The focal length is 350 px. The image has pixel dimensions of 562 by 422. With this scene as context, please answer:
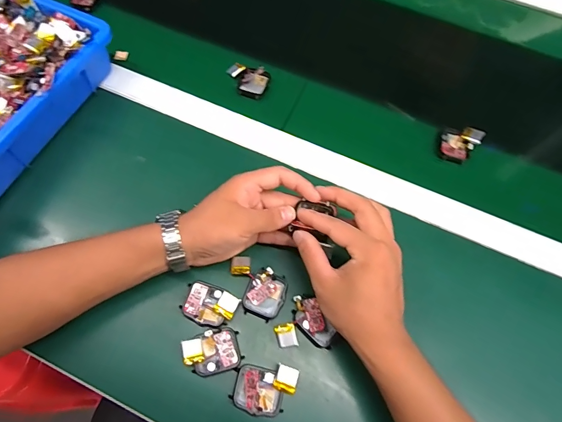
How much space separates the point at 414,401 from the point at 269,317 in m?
0.137

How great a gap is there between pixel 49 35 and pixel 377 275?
0.436 metres

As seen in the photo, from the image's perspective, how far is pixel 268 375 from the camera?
321mm

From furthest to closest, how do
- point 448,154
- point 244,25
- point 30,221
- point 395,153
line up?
point 244,25 → point 395,153 → point 448,154 → point 30,221

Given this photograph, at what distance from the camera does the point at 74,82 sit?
14.95 inches

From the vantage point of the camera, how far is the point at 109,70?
442mm

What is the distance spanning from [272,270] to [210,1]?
111.7 cm

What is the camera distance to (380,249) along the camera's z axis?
0.958 ft

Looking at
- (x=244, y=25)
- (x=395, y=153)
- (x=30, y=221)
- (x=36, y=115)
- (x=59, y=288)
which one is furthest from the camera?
(x=244, y=25)

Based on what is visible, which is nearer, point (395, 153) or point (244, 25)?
point (395, 153)

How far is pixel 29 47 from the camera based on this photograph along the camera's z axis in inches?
14.65

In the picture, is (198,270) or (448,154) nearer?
(198,270)

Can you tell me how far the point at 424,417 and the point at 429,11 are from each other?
73.5 centimetres

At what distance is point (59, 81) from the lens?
0.357 metres

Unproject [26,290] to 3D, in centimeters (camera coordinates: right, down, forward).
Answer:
(-20.5, 6.4, 26.3)

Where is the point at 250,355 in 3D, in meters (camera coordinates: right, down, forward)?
(-0.030, 0.139, 0.333)

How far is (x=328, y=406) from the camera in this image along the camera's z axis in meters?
0.326

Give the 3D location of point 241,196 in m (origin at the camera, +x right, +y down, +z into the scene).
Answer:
(-0.038, -0.013, 0.324)

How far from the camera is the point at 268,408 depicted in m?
0.311

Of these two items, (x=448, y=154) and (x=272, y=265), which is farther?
(x=448, y=154)

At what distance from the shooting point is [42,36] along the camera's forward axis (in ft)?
1.254

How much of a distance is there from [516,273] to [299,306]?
0.241m

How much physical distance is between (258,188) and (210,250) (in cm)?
7.4
